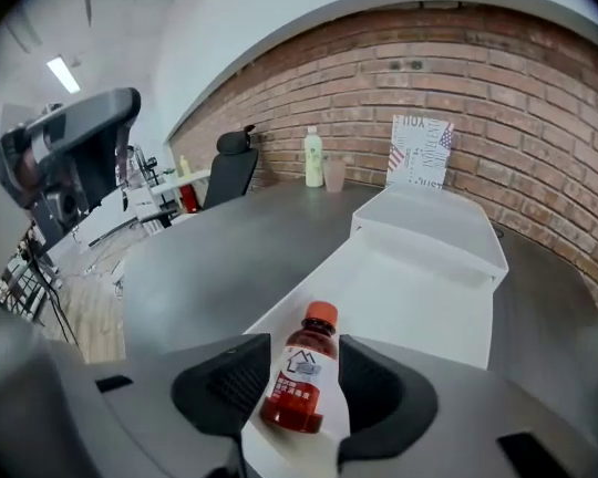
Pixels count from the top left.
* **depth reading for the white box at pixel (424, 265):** 17.8 centimeters
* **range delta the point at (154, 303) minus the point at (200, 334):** 4.3 centimeters
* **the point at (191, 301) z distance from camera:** 22.9 centimeters
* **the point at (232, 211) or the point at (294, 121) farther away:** The point at (294, 121)
